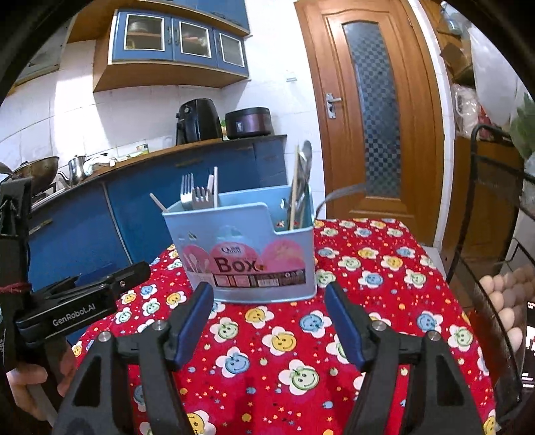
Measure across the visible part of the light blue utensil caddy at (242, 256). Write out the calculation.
Physical size: about 15.7 cm
Opposite edges: (235, 191), (248, 303)
Size in pixels = sqrt((248 - 235)^2 + (303 - 191)^2) = 113 px
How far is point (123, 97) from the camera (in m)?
0.788
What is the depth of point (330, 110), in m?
1.148
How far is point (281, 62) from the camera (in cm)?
112.7
